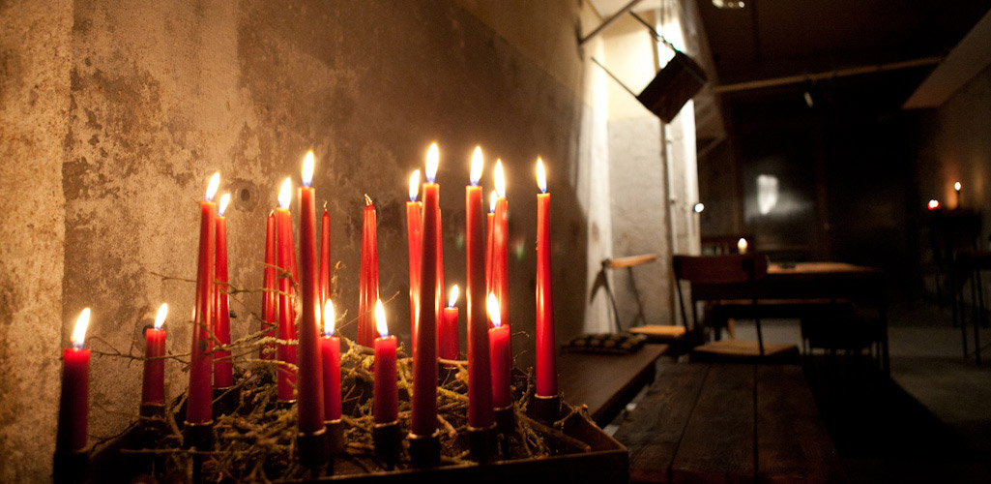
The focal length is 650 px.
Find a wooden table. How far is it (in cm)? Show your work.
Position in the image: (810, 287)
Edges: (694, 284), (886, 295)
Size in pixels = sqrt((886 - 694)^2 + (295 - 284)^2) = 192 px
Physical size ≈ 104.6 cm
Depth = focal length * physical size / size in pixels = 650 * 104.6 / 192 = 354.1 cm
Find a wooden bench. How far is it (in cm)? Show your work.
Position in the image: (606, 378)
Edges: (561, 391), (666, 350)
Size in pixels = sqrt((666 - 561)^2 + (391 - 350)^2) = 113 px
Physical size ≈ 35.8 cm
Depth = focal length * physical size / size in pixels = 650 * 35.8 / 113 = 205.9 cm
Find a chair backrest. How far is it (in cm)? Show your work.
Position in the image: (719, 268)
Edges: (674, 269), (766, 267)
Size in pixels = sqrt((766 - 674)^2 + (269 - 267)^2) = 92 px
Physical size ≈ 40.1 cm
Depth = focal length * physical size / size in pixels = 650 * 40.1 / 92 = 283.3 cm
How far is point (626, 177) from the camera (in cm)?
411.3
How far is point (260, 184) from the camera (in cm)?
149.4
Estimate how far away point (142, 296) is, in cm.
127.6
